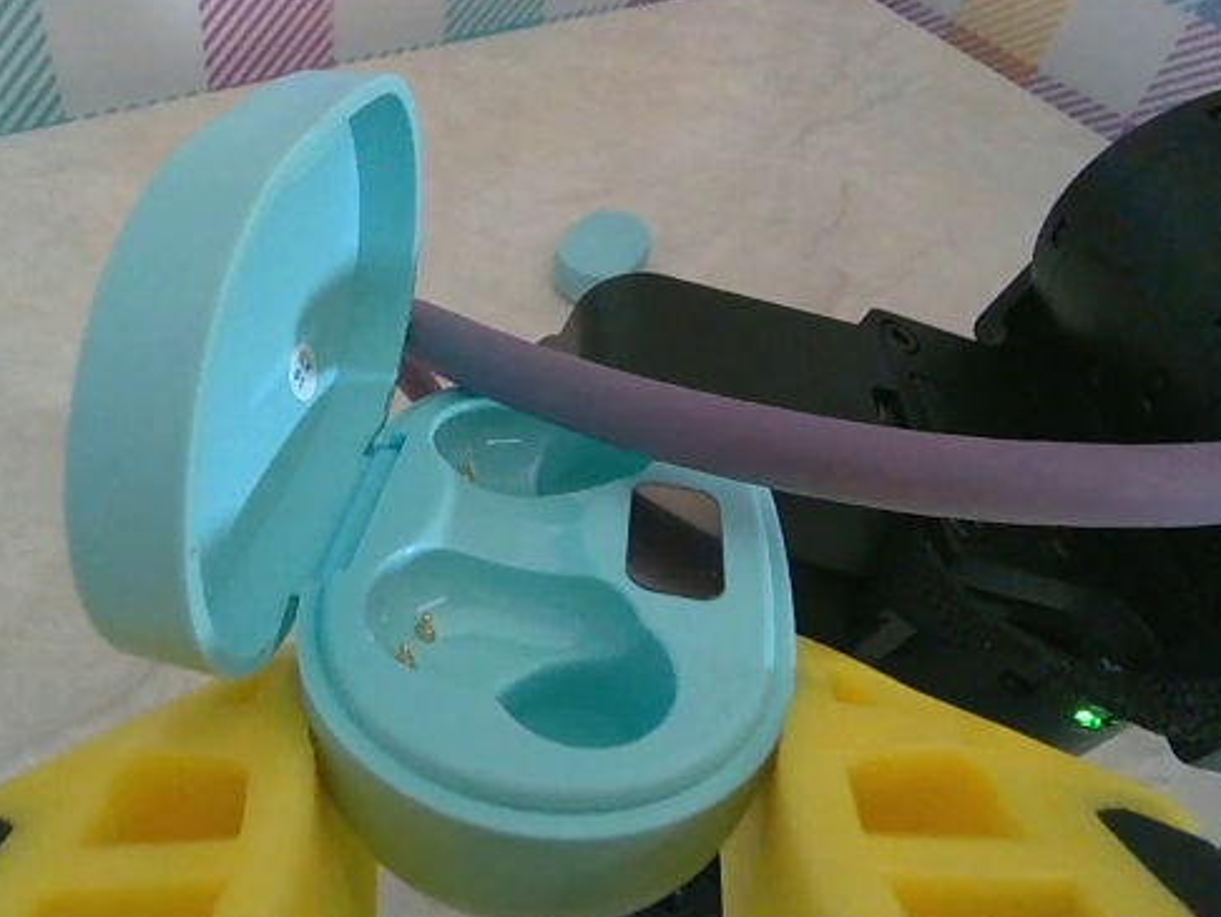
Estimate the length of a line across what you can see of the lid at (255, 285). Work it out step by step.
Physical size ≈ 4.6 cm
Endpoints: (172, 660), (303, 74)
Size in the image = √((303 - 172)² + (660 - 74)²) = 600 px
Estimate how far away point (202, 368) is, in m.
0.061
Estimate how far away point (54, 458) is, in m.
0.396
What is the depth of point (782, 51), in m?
0.748
